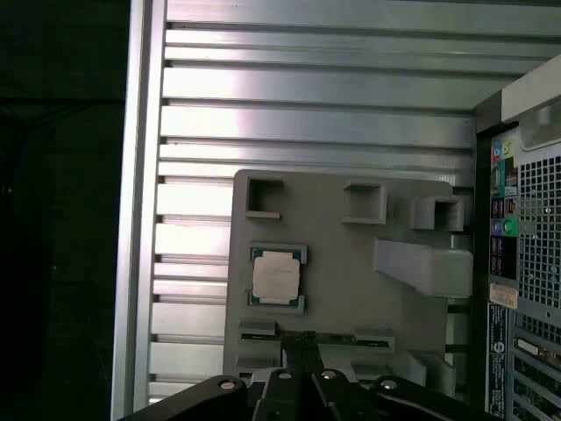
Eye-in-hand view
- the point at (139, 111) distance to camera: 35.5 cm
- depth reading for the fixture at (351, 289): 34.2 cm
- the point at (45, 84) camera range: 119.1 cm
- closer one (the point at (294, 371), the point at (367, 398)): the point at (367, 398)
- true distance the point at (367, 398) to the fixture at (351, 289): 25.3 cm
- distant one of the point at (89, 54), the point at (459, 36): the point at (89, 54)
- distance between the point at (553, 132) and the point at (89, 54): 136.1 cm
